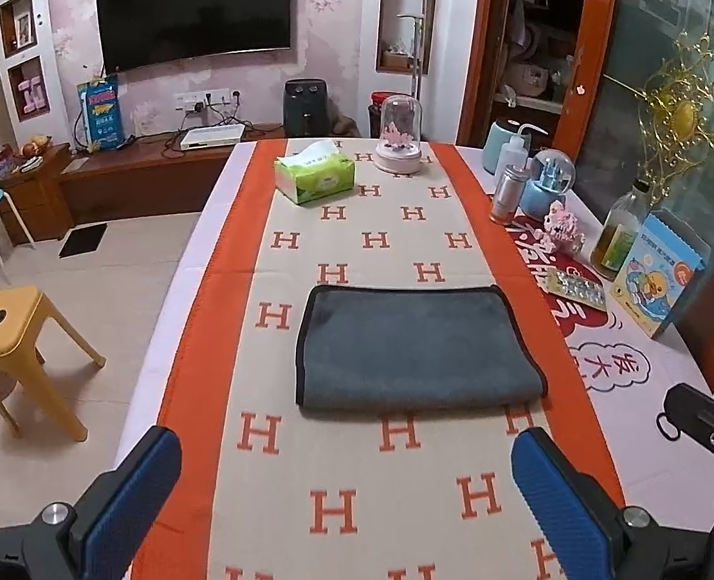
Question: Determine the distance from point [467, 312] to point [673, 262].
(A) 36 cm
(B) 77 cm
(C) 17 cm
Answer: A

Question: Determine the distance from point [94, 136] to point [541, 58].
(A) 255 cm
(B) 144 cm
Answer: A

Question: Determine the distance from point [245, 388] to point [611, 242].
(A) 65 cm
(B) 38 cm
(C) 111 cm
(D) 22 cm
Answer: A

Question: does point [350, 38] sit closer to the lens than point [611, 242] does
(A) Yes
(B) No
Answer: B

